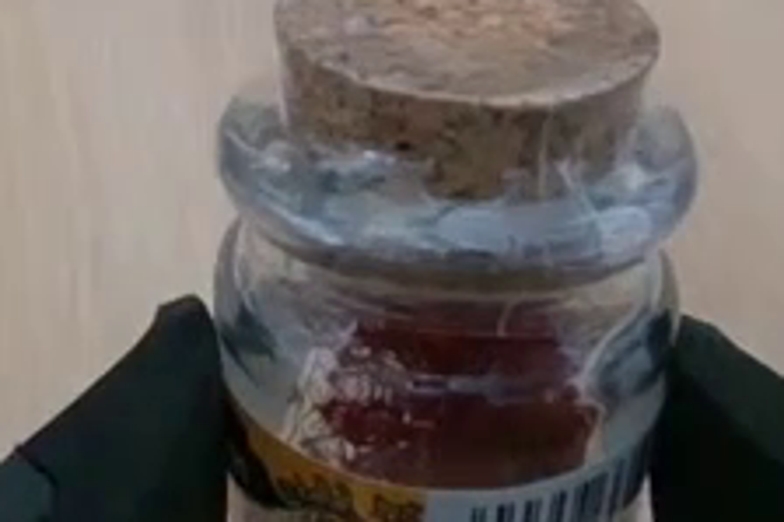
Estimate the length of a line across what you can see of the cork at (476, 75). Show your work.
Actual size ≈ 2.6 cm
Edge pixels: (285, 75), (645, 75)
Size in the image = 645 - 285 = 360 px
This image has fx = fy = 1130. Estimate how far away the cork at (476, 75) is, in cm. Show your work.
Depth = focal length · actual size / size in the image = 1130 · 2.6 / 360 = 8.2 cm
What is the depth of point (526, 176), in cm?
7.9
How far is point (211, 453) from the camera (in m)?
0.086
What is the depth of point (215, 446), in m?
0.087
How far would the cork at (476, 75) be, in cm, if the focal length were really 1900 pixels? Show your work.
Depth = focal length · actual size / size in the image = 1900 · 2.6 / 360 = 13.7 cm
